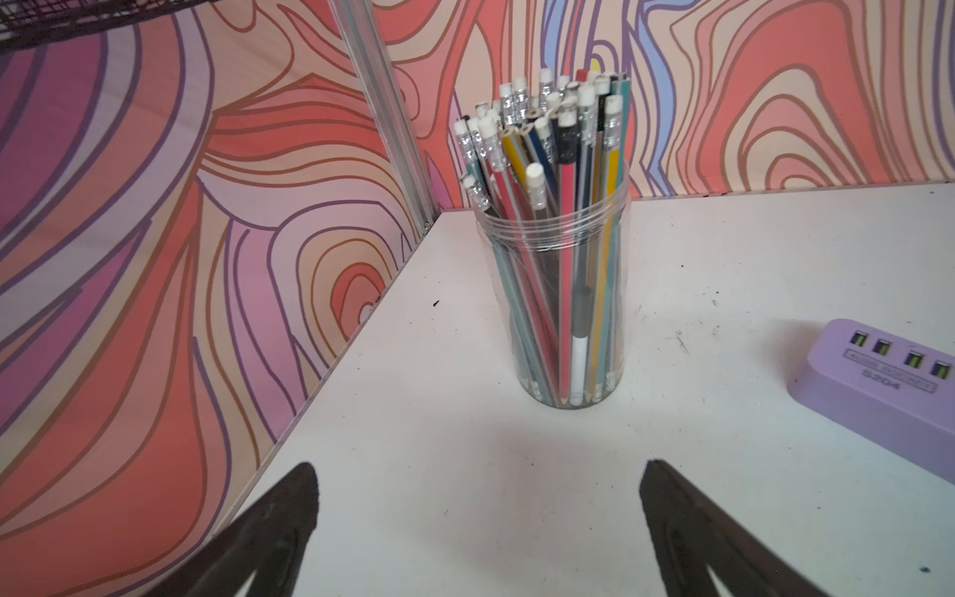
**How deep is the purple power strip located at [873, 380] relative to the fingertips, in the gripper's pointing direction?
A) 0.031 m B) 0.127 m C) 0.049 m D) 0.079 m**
D) 0.079 m

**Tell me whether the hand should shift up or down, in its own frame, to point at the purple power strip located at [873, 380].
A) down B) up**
A) down

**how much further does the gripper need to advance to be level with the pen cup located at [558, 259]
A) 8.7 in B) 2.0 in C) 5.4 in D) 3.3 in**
D) 3.3 in

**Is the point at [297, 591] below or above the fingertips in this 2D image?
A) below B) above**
A) below

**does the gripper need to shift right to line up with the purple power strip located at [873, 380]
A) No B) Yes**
B) Yes

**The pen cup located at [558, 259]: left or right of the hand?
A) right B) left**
A) right

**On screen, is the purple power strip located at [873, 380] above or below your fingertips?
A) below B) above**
B) above

